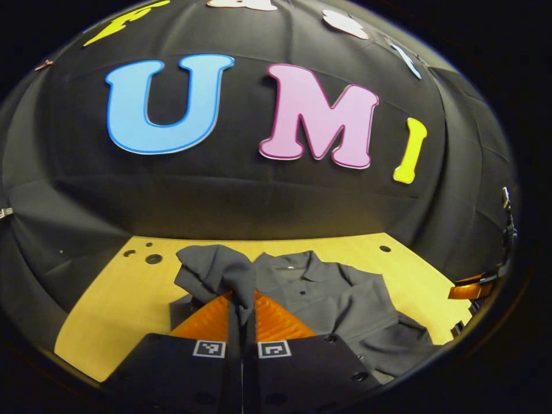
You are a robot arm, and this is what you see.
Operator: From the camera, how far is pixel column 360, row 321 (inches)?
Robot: ~11.0in
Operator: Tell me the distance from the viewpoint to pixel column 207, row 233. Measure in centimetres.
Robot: ~57.4cm
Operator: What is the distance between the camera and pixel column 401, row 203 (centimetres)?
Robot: ~65.4cm
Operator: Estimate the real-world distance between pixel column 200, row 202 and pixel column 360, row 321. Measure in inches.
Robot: ~20.8in
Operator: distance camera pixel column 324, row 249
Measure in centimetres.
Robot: ~61.6cm
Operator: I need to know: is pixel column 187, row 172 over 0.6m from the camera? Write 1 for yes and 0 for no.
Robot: 0
